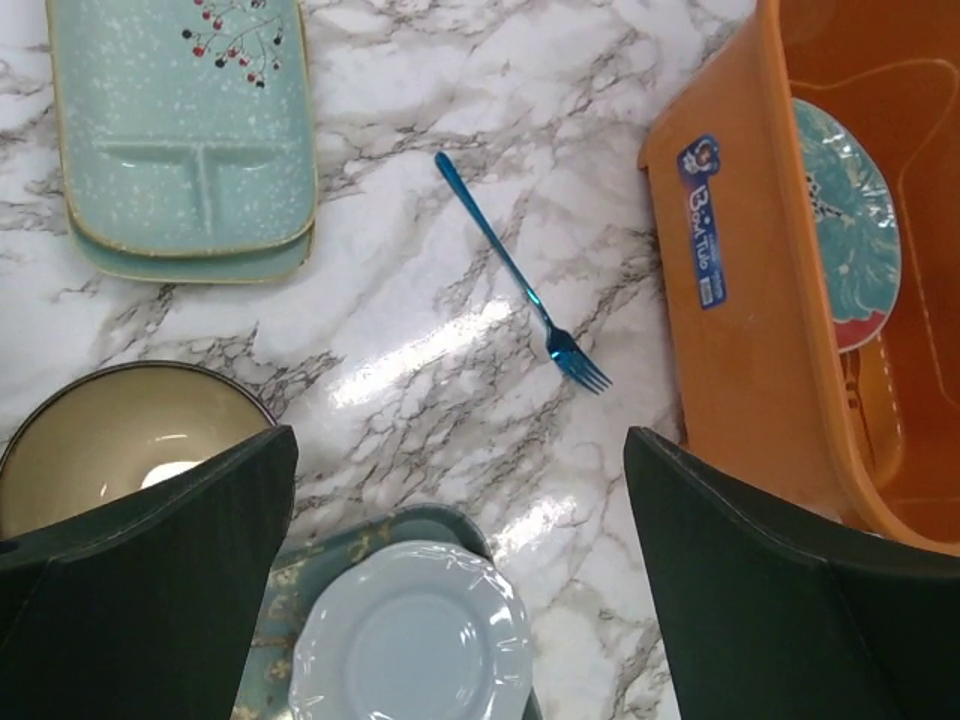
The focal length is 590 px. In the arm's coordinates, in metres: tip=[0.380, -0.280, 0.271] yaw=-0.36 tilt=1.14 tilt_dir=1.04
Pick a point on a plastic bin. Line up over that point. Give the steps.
Plastic bin: pixel (851, 434)
Spot straight below the gripper: (336, 481)
Error right in the image: about 0.244 m
Error up in the image: about 0.021 m
Image right, in the arm's axes = (cos(yaw), sin(yaw)) = (cos(-0.36), sin(-0.36)) = (0.936, -0.352)
Image up, in the arm's axes = (-sin(yaw), cos(yaw)) = (0.352, 0.936)
Move = error right * image right + error up * image up = 0.244 * (0.936, -0.352) + 0.021 * (0.352, 0.936) = (0.236, -0.066) m
Goal = tip + move = (0.380, -0.280) + (0.236, -0.066) = (0.616, -0.346) m
Distance to move = sqrt(0.236^2 + (-0.066)^2) = 0.245 m
Lined up to begin with (within 0.02 m)? 0.245 >= 0.02, so no
